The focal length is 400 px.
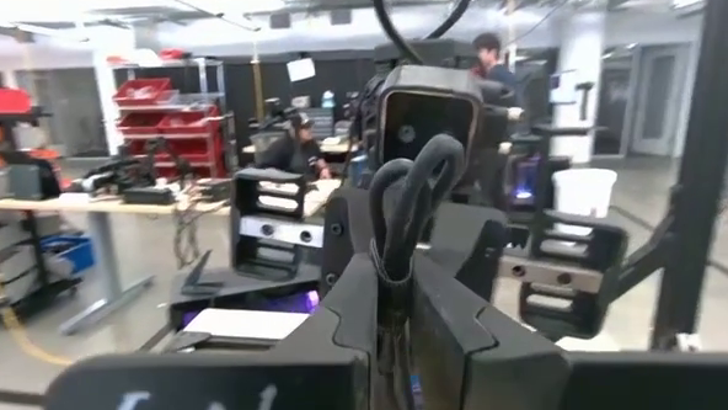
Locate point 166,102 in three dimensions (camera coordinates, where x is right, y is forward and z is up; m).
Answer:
(-2.184, 4.345, 1.128)

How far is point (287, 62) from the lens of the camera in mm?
4489

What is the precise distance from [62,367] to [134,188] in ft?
3.157

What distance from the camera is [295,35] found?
4.626m

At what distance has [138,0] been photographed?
4362 mm

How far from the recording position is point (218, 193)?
202.0 cm

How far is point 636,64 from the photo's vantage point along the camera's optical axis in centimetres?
447.2

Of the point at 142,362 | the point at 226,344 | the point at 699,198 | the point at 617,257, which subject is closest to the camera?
the point at 142,362

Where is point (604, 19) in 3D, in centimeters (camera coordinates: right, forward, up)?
(266.9, 443.3, 206.3)

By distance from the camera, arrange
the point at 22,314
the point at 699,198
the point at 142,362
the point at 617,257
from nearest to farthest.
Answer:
1. the point at 142,362
2. the point at 617,257
3. the point at 699,198
4. the point at 22,314

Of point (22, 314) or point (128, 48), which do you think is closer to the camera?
point (22, 314)

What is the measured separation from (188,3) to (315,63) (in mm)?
1552

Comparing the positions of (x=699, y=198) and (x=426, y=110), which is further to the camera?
(x=699, y=198)

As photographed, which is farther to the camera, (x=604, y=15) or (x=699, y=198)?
(x=604, y=15)

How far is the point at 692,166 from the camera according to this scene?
1.504 ft

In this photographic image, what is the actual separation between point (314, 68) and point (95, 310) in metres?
3.257

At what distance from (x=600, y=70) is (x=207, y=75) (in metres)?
4.437

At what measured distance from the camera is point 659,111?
4523mm

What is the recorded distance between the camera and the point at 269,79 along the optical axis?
4.479 metres

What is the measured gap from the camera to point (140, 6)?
14.354 feet

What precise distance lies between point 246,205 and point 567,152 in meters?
4.423

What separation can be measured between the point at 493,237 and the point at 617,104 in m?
5.343

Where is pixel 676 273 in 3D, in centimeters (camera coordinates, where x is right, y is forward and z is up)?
(38.6, 49.2, -8.5)
